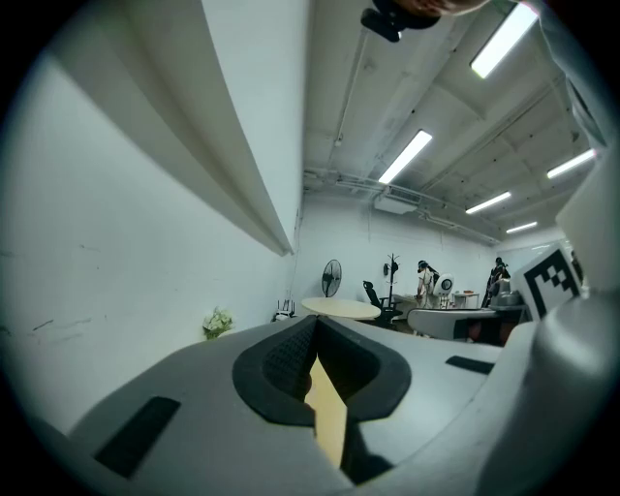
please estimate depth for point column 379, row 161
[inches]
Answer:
89.0 inches.
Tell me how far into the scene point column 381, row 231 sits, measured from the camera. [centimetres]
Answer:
356.8 centimetres.
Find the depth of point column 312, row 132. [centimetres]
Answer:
182.7 centimetres.
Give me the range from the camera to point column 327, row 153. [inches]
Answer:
87.7 inches.
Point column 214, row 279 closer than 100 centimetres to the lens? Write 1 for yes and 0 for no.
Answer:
1
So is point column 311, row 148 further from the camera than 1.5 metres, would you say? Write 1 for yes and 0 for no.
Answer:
1
